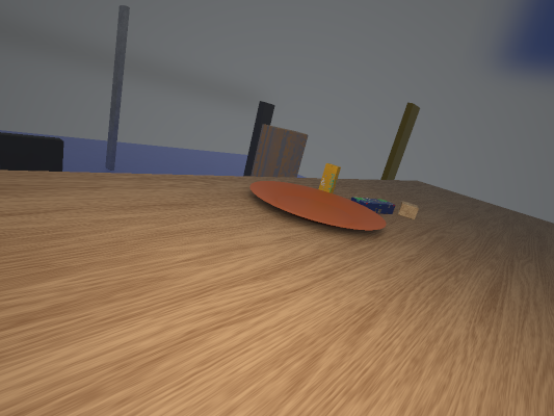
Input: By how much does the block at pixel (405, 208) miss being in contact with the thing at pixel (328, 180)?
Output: 152mm.
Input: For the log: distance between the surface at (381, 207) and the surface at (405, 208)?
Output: 73mm.
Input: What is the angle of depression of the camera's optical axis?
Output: 15°.
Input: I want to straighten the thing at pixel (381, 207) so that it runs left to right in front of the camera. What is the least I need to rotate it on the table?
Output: 35°.
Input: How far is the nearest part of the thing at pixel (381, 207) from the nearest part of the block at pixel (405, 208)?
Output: 20mm.
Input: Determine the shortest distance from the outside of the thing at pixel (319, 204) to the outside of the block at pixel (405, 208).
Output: 132mm.
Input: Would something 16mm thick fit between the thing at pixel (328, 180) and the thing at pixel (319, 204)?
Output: Yes.
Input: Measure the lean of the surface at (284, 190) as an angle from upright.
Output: 75°.
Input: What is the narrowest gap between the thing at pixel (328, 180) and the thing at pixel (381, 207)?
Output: 58mm.
